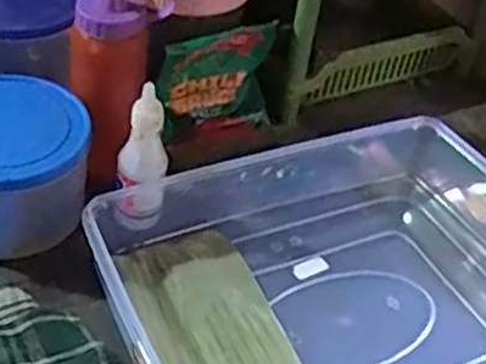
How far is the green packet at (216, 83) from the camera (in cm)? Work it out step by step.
Edges: (276, 22), (168, 146)
Actual span ≈ 16.2 cm
Span in the image = √((276 − 168)² + (146 − 22)²) = 164 px
Focal length ≈ 790 px
Distance = focal length × actual span / span in the image = 790 × 16.2 / 164 = 78.0 cm
